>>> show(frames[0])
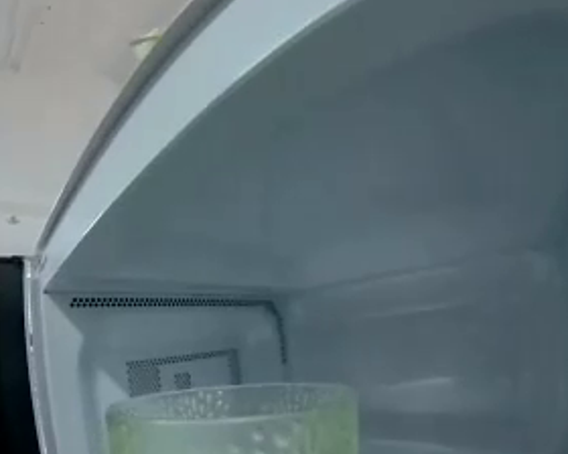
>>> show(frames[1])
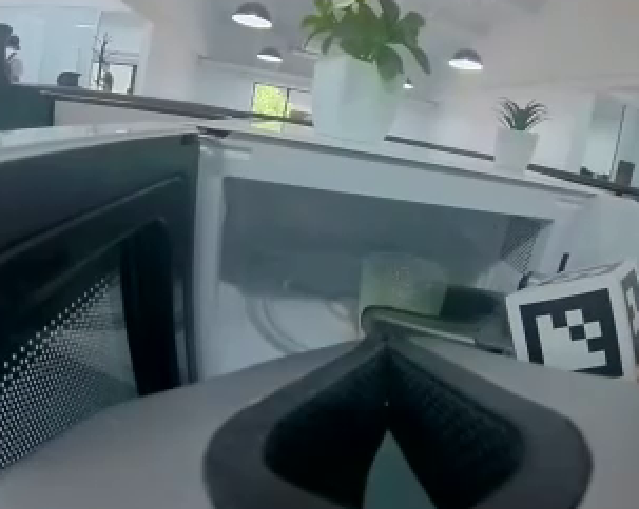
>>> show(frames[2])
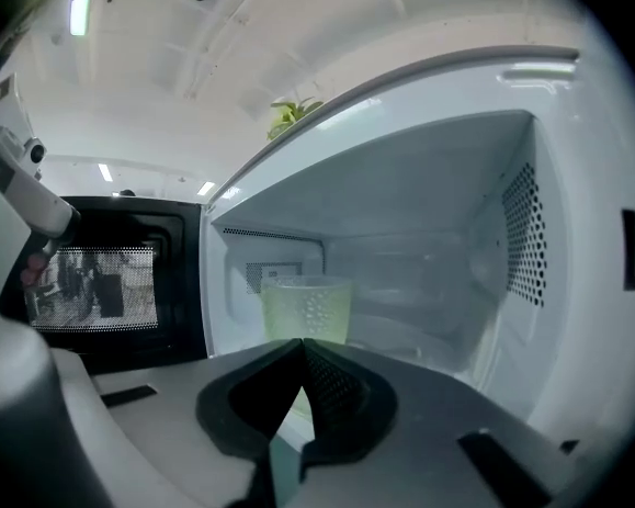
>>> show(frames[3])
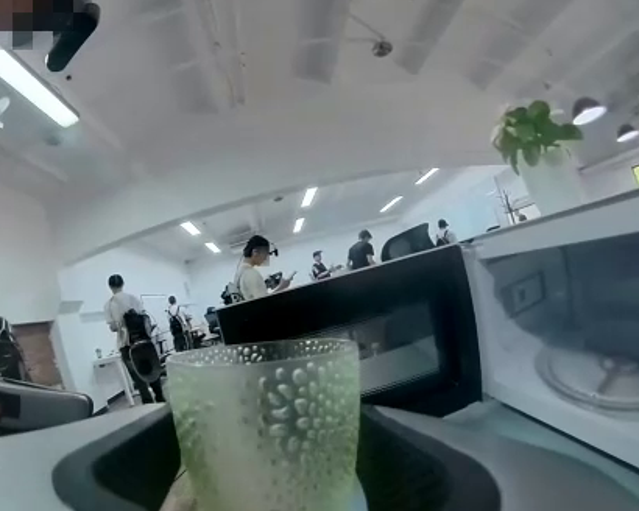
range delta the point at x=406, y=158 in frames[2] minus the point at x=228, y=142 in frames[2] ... -2193 mm
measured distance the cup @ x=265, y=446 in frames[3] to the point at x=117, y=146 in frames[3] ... 3424 mm
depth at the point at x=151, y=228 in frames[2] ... 154 mm
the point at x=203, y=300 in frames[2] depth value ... 193 mm
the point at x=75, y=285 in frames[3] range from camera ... 2108 mm
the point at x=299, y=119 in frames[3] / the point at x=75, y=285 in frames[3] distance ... 3731 mm
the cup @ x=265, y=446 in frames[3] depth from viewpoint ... 51 mm
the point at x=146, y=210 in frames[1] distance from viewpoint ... 139 mm
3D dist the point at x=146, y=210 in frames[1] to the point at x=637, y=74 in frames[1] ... 4883 mm
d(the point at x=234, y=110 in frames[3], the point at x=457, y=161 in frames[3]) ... 3195 mm
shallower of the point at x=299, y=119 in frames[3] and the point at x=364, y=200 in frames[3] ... the point at x=299, y=119 in frames[3]
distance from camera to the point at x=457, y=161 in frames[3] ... 3397 mm
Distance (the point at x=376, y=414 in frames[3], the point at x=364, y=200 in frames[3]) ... 5287 mm
